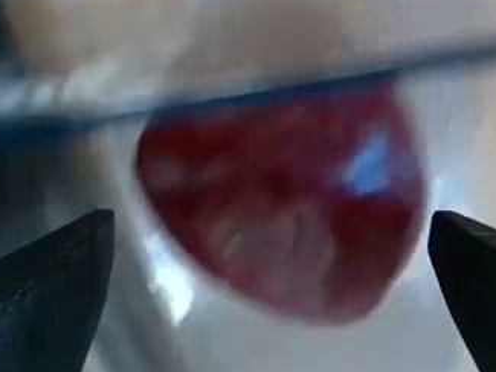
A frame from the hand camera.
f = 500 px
Centering the tool tip on the dark red fruit calls for a sideways translation of 1.4 centimeters right.
Measured in the wrist cam image, the dark red fruit's vertical distance from the end effector's aim line is 0.5 centimeters up.
The forward distance from the fingertips along the approach axis to the dark red fruit is 3.0 centimeters.
